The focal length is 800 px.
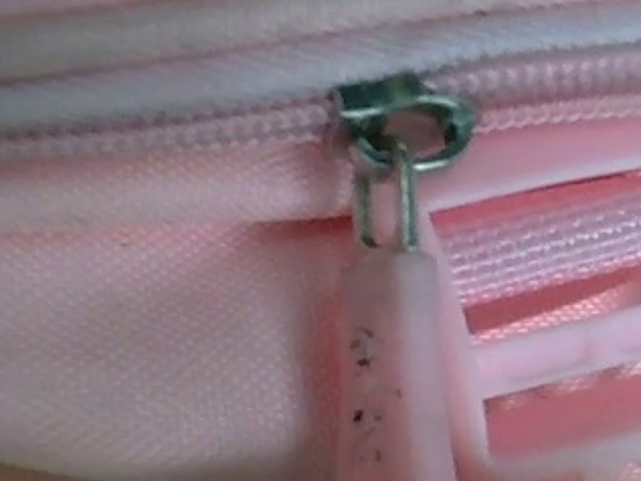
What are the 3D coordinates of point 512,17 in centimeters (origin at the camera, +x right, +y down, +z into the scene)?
(1.7, -1.9, 7.1)

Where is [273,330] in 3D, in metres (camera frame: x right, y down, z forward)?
(-0.004, 0.009, 0.075)

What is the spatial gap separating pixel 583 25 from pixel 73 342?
2.13 inches

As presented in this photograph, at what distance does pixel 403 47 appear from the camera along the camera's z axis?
0.069 m

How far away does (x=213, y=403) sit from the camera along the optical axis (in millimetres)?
74

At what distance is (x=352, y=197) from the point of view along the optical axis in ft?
0.235

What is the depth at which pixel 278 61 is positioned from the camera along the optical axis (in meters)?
0.067

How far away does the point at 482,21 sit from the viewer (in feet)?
0.231

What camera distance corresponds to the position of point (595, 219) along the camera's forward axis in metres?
0.078

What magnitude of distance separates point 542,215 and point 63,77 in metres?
0.046

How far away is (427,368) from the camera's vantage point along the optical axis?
68mm

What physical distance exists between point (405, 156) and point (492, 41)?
1.2 centimetres

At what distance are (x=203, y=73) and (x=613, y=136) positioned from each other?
0.040 metres

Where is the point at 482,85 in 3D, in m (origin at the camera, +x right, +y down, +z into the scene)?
(0.014, -0.013, 0.071)

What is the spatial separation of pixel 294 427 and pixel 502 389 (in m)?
0.020

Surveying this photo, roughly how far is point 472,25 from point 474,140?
0.010 meters

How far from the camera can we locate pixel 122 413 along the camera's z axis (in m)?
0.073

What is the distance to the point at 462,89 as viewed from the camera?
0.230 ft
